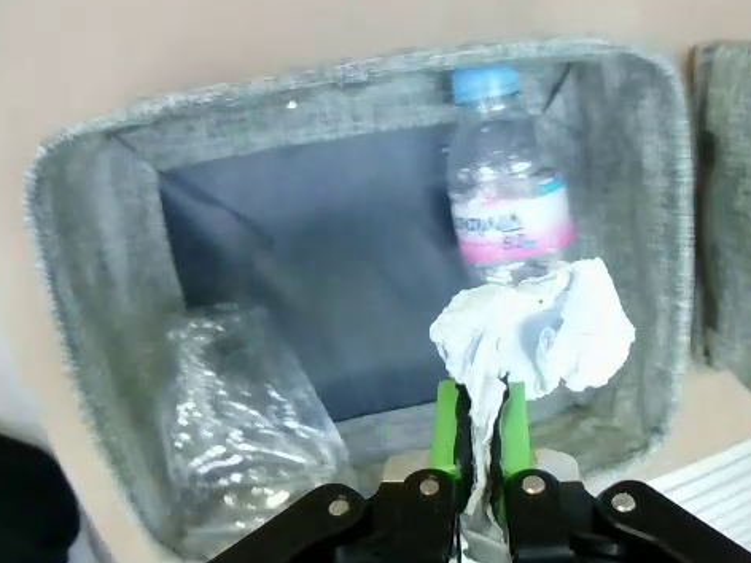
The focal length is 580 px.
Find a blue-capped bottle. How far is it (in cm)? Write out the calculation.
Position in the image: (508, 193)
Edges: (449, 184), (549, 164)
Apparent size = sqrt((549 - 449)^2 + (184 - 164)^2) = 102 px
Physical size: about 5.0 cm
Distance = focal length * physical size / apparent size = 580 * 5.0 / 102 = 28.4 cm
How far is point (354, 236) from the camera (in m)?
0.299
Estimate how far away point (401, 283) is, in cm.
31.3
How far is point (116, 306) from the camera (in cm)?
25.9
